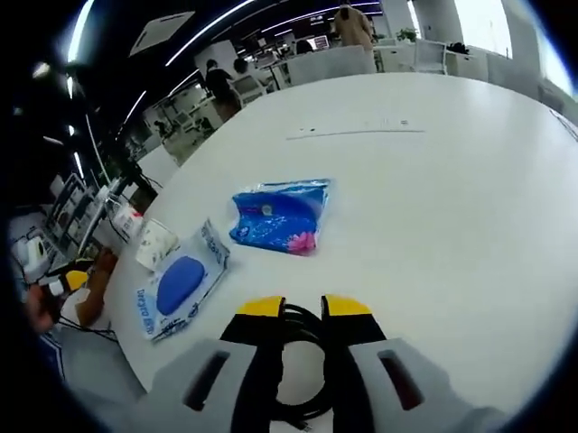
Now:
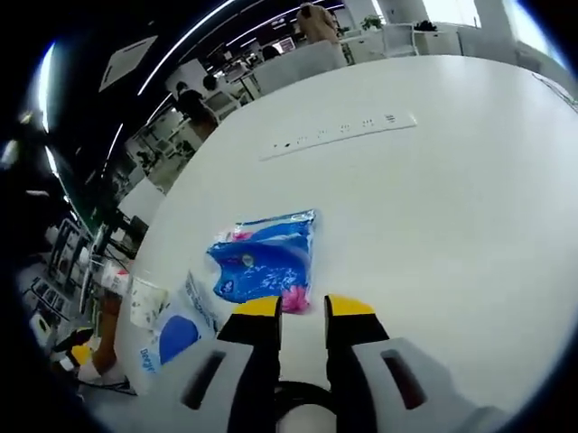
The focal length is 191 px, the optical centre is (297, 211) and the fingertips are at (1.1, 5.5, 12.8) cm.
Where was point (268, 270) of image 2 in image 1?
[284, 219]
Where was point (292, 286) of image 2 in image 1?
[302, 232]
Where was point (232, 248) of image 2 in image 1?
[255, 198]
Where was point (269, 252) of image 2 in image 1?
[287, 203]
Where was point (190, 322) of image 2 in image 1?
[198, 263]
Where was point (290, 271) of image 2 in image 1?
[303, 220]
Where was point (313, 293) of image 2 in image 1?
[320, 241]
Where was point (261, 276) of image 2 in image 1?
[276, 224]
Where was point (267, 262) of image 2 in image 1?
[284, 212]
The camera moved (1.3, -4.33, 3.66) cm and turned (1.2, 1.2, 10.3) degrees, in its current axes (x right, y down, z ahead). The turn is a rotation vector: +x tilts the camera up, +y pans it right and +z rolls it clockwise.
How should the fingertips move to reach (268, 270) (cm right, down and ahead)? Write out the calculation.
In image 1: (284, 219)
Lens distortion: small
Without the rotation = (284, 219) rotated by (-1.2, -1.2, -10.3) degrees = (282, 226)
Shift in y = 226 − 270 = -44 px
Pixels from centre = 226 − 211 = 15 px
Depth = (focal length × move down − pixels from centre × move ahead) / shift = (191 × (-4.33) − 15 × 3.66) / (-44) = (-827.03 − 54.9) / (-44) = -881.93 / (-44) = 20.0 cm
Right of the camera ≈ -3.1 cm
Down from the camera ≈ 6.4 cm
From the fingertips = (right, down, depth) − fingertips = (-3.1, 6.4, 20.0) − (1.1, 5.5, 12.8) = (-4.2, 0.9, 7.2) cm
Between the fingers? no
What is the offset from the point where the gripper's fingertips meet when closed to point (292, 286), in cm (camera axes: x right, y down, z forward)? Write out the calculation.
In image 1: (302, 232)
Lens distortion: too large to triangulate
Depth by eye ≈ 17.4 cm
Right of the camera ≈ -0.5 cm
Down from the camera ≈ 7.2 cm
From the fingertips = (right, down, depth) − fingertips = (-0.5, 7.2, 17.4) − (1.1, 5.5, 12.8) = (-1.6, 1.7, 4.6) cm
Between the fingers? no
